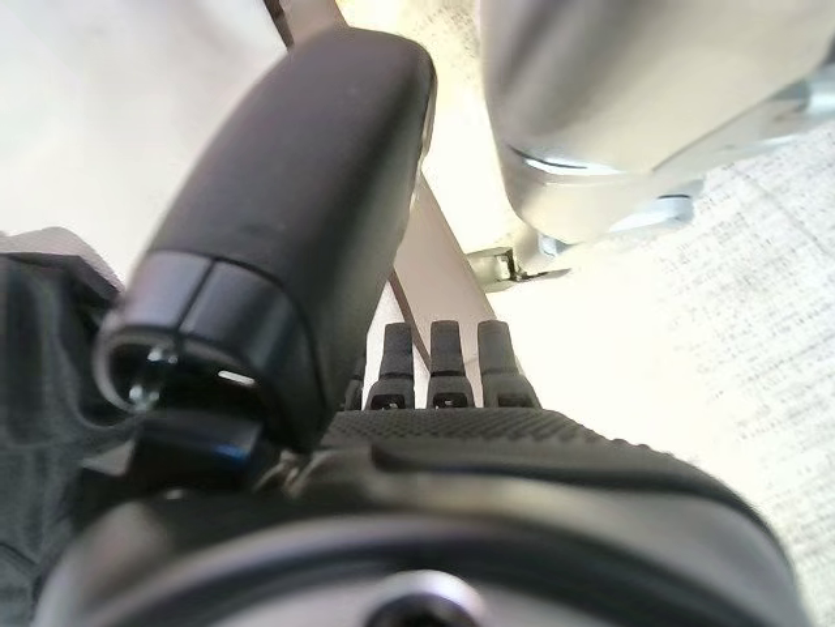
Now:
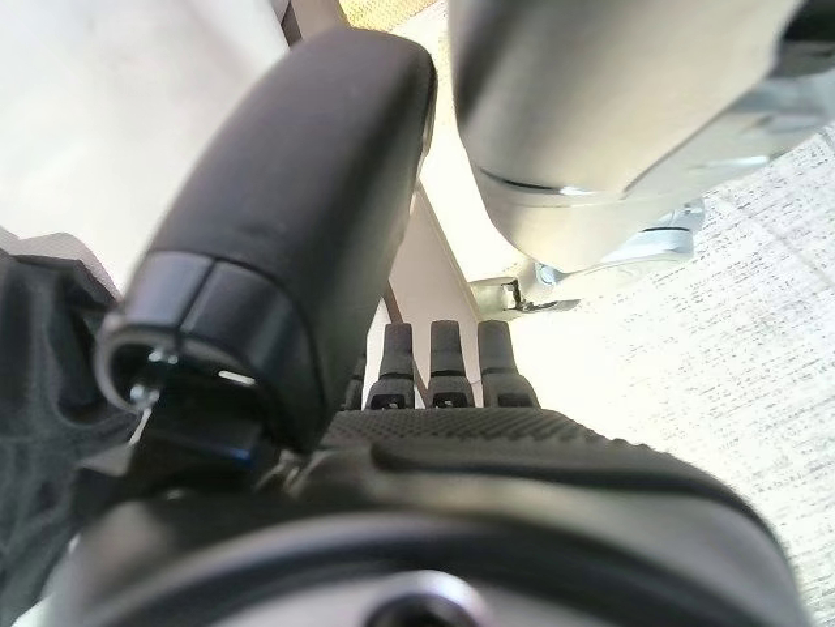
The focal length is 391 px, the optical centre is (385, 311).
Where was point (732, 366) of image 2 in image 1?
[717, 323]
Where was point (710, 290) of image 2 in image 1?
[696, 251]
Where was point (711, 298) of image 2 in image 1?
[697, 259]
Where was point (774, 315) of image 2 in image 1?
[755, 272]
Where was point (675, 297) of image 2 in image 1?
[663, 259]
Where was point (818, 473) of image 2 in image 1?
[797, 419]
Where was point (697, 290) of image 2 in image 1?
[683, 252]
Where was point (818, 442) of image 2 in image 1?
[797, 390]
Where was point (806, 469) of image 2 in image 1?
[786, 416]
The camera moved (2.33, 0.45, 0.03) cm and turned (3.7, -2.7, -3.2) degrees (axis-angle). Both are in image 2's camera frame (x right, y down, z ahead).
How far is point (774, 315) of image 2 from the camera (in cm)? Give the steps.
In image 1: (755, 272)
Lens distortion: small
With the camera's turn undone = (755, 272) rotated by (-3.7, 2.7, 3.2) degrees = (791, 318)
Disparity in x = 791 − 774 = 17 px
Pixels from centre = 791 − 385 = 406 px
Depth = (focal length × move right − pixels from centre × move ahead) / disparity = (391 × 2.33 − 406 × 0.03) / 17 = (911.03 − 12.18) / 17 = 898.85 / 17 = 52.9 cm
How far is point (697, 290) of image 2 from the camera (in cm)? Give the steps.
In image 1: (683, 252)
Lens distortion: small
With the camera's turn undone = (683, 252) rotated by (-3.7, 2.7, 3.2) degrees = (713, 294)
Disparity in x = 713 − 697 = 16 px
Pixels from centre = 713 − 385 = 328 px
Depth = (focal length × move right − pixels from centre × move ahead) / disparity = (391 × 2.33 − 328 × 0.03) / 16 = (911.03 − 9.84) / 16 = 901.19 / 16 = 56.3 cm
